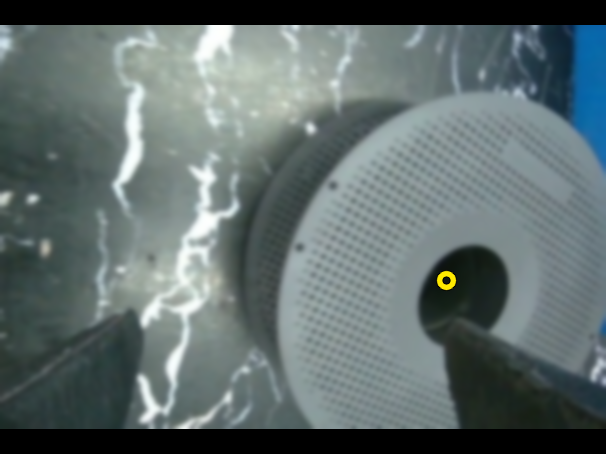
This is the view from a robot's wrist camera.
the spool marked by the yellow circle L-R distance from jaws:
9.4 cm to the right
